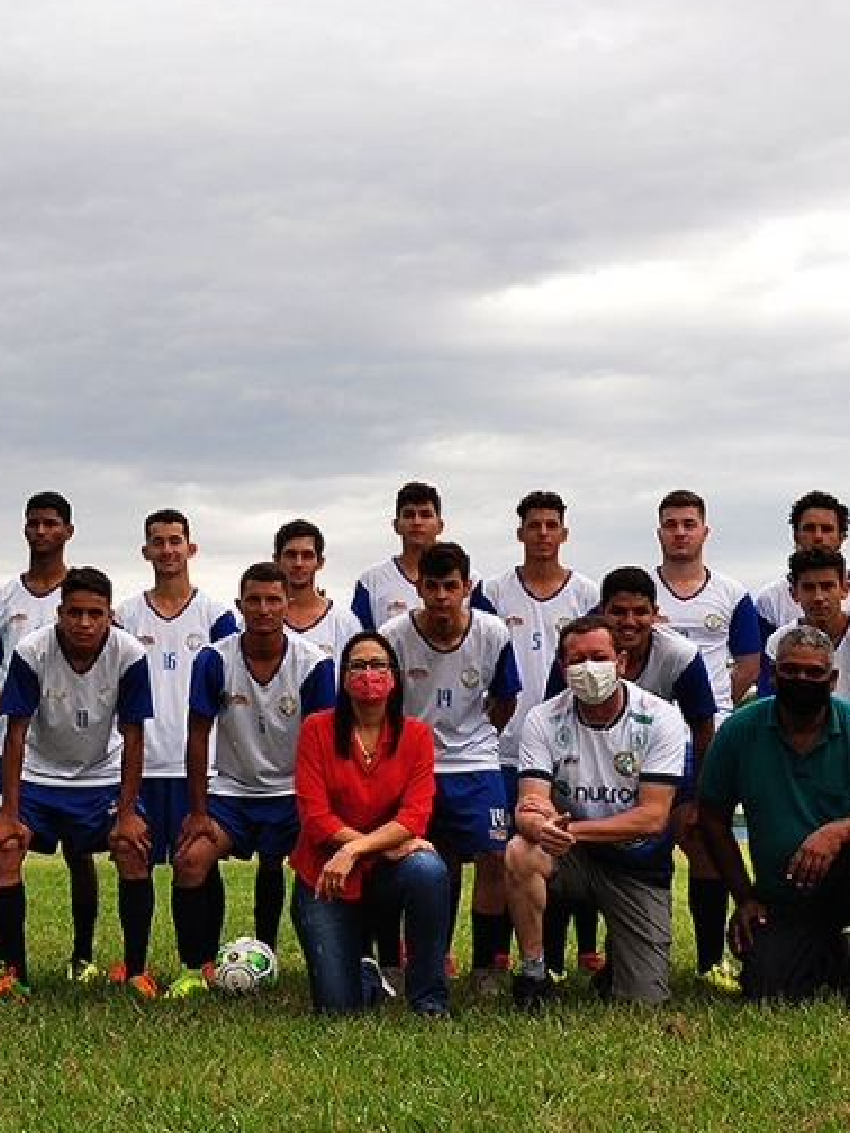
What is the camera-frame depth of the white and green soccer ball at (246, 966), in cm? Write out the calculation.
Edges: (214, 966), (278, 966)
Physical span across the line of sight ~ 30.0 cm
Span in pixels = 278 - 214 = 64 px
Focal length ~ 1820 px
Distance = focal length * physical span / span in pixels = 1820 * 30.0 / 64 = 853.1 cm
